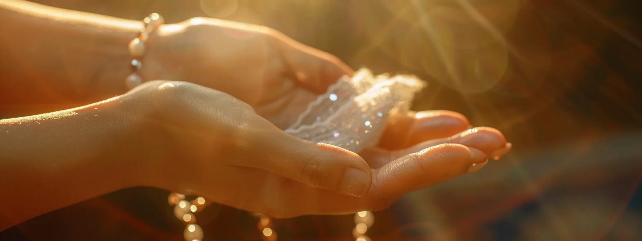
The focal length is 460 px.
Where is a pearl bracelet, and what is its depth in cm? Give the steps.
Position in the image: (140, 48)
Opposite edges: (128, 88), (154, 13)
Size in pixels = √((154 - 128)² + (88 - 13)²) = 79 px
Physical size ≈ 4.2 cm
Depth = focal length · physical size / size in pixels = 460 · 4.2 / 79 = 24.5 cm
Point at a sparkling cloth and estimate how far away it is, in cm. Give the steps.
Position in the image: (355, 110)
Opposite edges: (295, 136), (422, 81)
Size in pixels = √((422 - 295)² + (136 - 81)²) = 138 px
Physical size ≈ 6.7 cm
Depth = focal length · physical size / size in pixels = 460 · 6.7 / 138 = 22.3 cm
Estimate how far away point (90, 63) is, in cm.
24.9
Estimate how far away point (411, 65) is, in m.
0.31
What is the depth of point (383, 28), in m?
0.31
